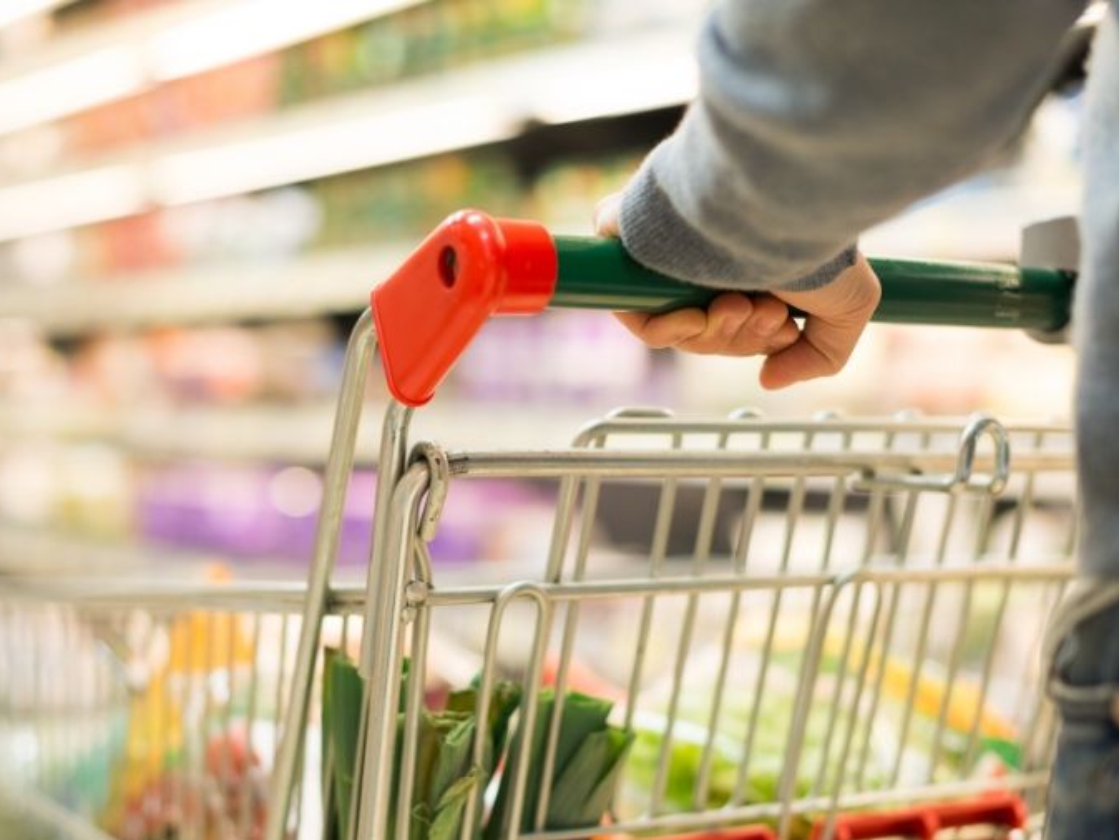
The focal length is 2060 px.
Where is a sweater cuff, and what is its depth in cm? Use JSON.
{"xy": [701, 253], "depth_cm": 91.2}
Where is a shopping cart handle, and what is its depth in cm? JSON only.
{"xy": [616, 281], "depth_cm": 93.7}
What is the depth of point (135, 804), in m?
1.385
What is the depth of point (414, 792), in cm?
104.7
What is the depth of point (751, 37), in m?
0.825
